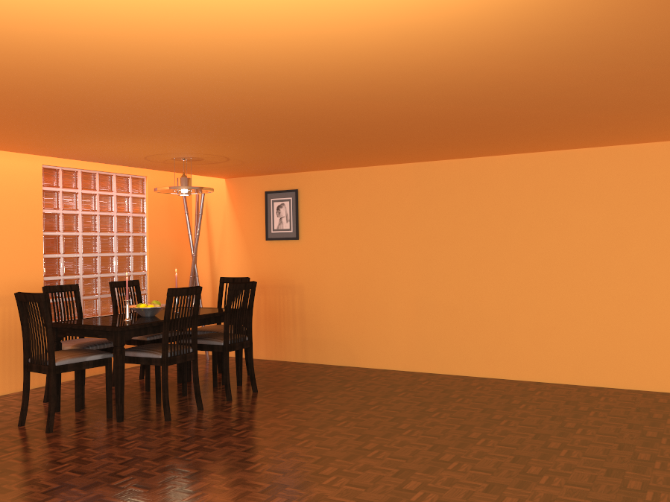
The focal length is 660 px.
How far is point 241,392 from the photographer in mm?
4773

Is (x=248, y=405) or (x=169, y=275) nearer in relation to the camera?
(x=248, y=405)

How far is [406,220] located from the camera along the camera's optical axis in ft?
17.8

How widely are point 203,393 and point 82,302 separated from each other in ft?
4.86

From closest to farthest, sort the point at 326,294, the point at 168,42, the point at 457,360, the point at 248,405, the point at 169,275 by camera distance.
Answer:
1. the point at 168,42
2. the point at 248,405
3. the point at 457,360
4. the point at 326,294
5. the point at 169,275

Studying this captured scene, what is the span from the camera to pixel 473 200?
5145 millimetres

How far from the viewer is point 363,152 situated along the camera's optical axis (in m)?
4.75

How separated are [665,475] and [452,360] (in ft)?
7.93

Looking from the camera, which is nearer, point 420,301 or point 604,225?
point 604,225

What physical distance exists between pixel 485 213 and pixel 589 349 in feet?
4.13

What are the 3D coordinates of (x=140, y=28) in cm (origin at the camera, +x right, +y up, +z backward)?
(-60, 68, -203)

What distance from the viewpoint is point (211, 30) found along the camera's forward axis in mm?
2051

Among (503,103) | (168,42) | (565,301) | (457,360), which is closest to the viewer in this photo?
(168,42)

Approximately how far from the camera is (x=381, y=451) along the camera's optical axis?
3.34 metres

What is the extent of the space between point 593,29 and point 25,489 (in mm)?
2914

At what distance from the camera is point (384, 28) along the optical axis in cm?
206

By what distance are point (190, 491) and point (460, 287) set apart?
295 centimetres

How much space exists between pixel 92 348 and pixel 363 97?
104 inches

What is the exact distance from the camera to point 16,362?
4967mm

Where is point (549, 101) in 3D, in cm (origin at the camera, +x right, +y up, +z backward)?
(103, 72, -315)

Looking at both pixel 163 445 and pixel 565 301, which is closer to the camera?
pixel 163 445

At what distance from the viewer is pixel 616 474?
2931 millimetres

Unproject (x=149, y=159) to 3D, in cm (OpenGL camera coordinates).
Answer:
(-138, 68, -493)
